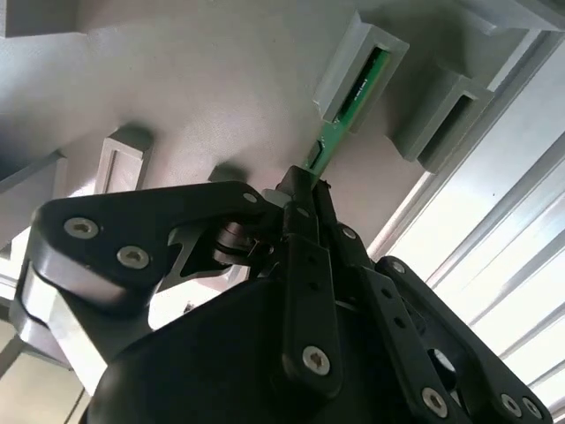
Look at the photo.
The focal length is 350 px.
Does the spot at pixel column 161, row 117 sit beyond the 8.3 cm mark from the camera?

Yes

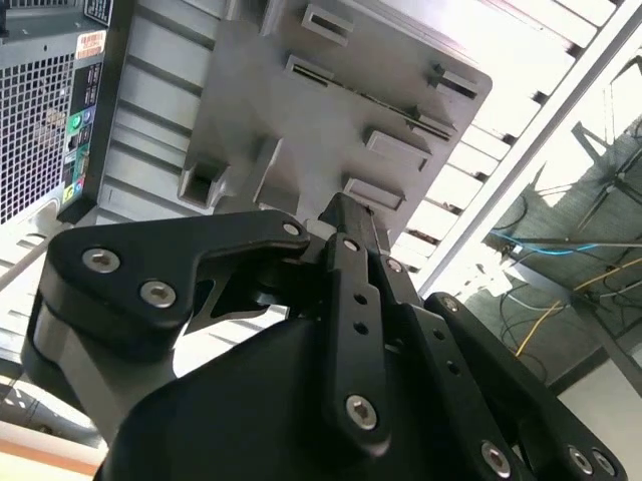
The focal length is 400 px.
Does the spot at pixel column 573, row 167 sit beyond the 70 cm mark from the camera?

Yes

